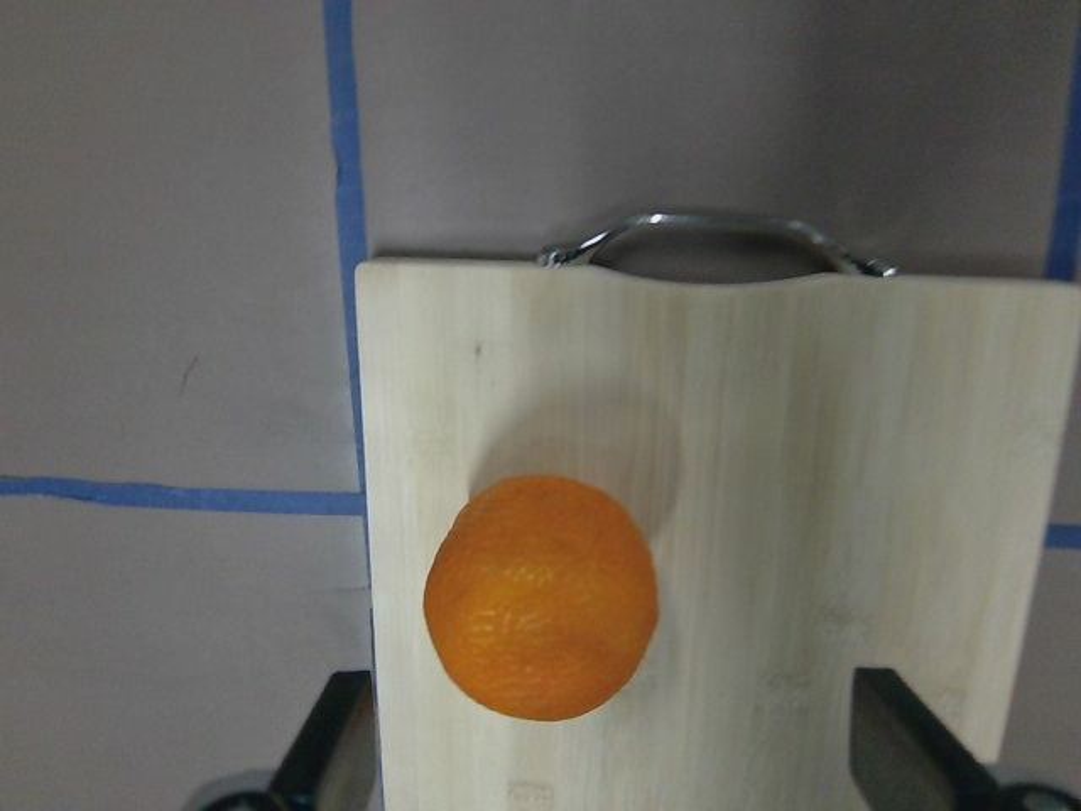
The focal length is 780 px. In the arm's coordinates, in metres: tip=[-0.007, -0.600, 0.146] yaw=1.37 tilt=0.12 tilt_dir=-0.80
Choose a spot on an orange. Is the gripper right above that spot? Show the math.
Orange: pixel (541, 595)
Spot straight below the gripper: (604, 552)
Offset right in the picture ≈ -0.018 m
Offset up in the picture ≈ -0.009 m
Picture right, in the arm's axes = (cos(yaw), sin(yaw)) = (cos(1.37), sin(1.37)) = (0.199, 0.980)
Picture up, in the arm's axes = (-sin(yaw), cos(yaw)) = (-0.980, 0.199)
Move = offset right * picture right + offset up * picture up = -0.018 * (0.199, 0.980) + (-0.009) * (-0.980, 0.199) = (0.005, -0.019) m
New position = tip + move = (-0.007, -0.600) + (0.005, -0.019) = (-0.002, -0.619) m
Length of the move = sqrt(0.005^2 + (-0.019)^2) = 0.01965 m
Lined up (within 0.02 m)? 0.01965 < 0.02, so yes
